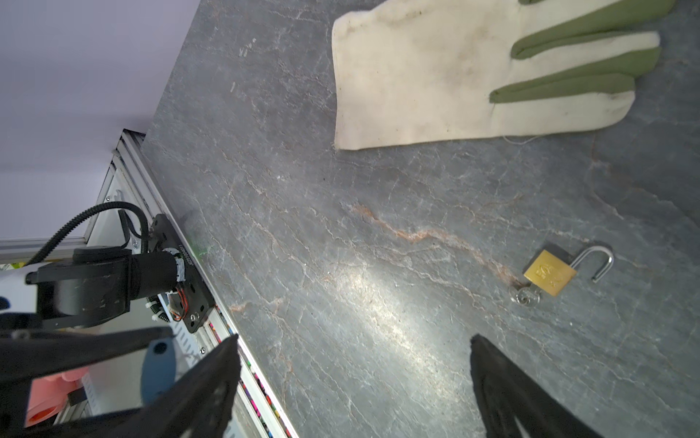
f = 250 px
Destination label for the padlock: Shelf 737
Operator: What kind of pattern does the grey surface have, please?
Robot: Marble-like veins, some pale and some rusty
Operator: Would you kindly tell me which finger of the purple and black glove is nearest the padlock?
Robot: The glove is cream and green, not purple and black.
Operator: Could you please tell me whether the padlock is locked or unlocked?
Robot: The padlock is unlocked, with its shackle swung open.
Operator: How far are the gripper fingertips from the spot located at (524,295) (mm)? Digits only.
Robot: 173
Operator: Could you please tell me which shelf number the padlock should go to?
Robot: The padlock should go to shelf 737.
